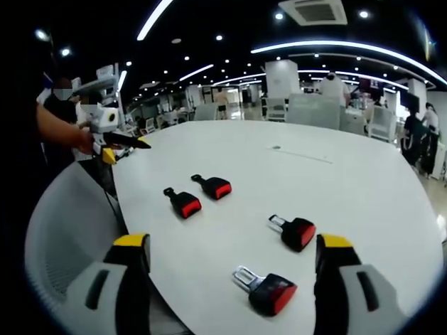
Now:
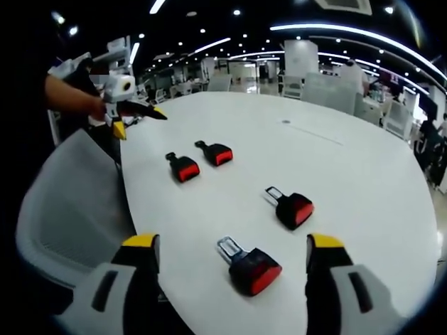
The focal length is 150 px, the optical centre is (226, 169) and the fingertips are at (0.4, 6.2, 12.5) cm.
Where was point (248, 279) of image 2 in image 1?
[269, 302]
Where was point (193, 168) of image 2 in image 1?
[195, 204]
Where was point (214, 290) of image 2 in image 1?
[236, 316]
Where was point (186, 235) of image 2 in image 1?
[199, 270]
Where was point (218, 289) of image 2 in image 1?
[239, 315]
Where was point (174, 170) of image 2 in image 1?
[175, 206]
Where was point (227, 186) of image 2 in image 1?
[231, 219]
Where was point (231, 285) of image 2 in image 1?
[252, 309]
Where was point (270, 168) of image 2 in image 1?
[269, 197]
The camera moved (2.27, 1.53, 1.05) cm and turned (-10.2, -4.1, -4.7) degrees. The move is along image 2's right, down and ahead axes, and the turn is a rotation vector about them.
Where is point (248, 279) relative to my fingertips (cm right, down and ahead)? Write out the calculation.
Same point in image 1: (269, 302)
Lens distortion: too large to triangulate
Depth by eye ≈ 12.5 cm
Right of the camera ≈ 2.3 cm
Down from the camera ≈ 11.5 cm
From the fingertips = (right, down, depth) − fingertips = (2.3, 11.5, 12.5) − (0.4, 6.2, 12.5) = (1.9, 5.3, 0.0) cm
Would closing now pinch that exact spot? no
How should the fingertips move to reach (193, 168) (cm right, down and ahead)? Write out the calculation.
Same point in image 1: (195, 204)
Lens distortion: small
With the camera's turn undone = (195, 204) rotated by (10.2, 4.1, 4.7) degrees = (205, 174)
Parallax in x = 205 − 193 = 12 px
Pixels from centre = 205 − 226 = -21 px
Depth = (focal length × move right − pixels from centre × move ahead) ÷ parallax = (150 × 2.27 − (-21) × 1.05) ÷ 12 = (340.5 − (-22.05)) ÷ 12 = 362.55 ÷ 12 = 30.2 cm
Right of the camera = (x − centre x) × depth ÷ focal length = (193 − 226) × 30.2 ÷ 150 = -6.6 cm
Down from the camera = (y − centre y) × depth ÷ focal length = (168 − 169) × 30.2 ÷ 150 = -0.2 cm
From the fingertips = (right, down, depth) − fingertips = (-6.6, -0.2, 30.2) − (0.4, 6.2, 12.5) = (-7.0, -6.4, 17.7) cm
Would closing now pinch that exact spot? no
